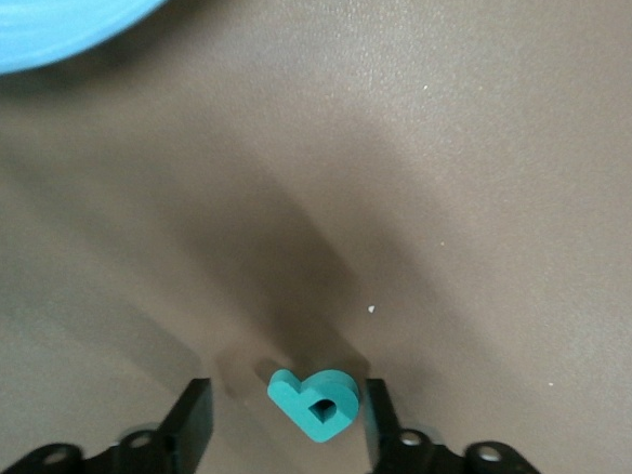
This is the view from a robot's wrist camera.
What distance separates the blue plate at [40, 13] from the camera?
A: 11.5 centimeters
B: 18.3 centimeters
A
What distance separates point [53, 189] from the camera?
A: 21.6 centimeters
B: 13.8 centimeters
B
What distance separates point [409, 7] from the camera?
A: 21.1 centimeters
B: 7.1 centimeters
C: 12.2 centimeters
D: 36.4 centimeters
C
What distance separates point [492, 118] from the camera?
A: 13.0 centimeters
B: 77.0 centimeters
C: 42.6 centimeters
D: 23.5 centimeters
A
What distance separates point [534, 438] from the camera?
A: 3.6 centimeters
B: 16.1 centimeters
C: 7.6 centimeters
B
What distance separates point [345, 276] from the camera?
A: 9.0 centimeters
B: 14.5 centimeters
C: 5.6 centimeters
B
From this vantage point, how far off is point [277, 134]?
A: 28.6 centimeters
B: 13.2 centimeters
B
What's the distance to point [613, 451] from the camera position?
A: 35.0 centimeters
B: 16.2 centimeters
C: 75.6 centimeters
B
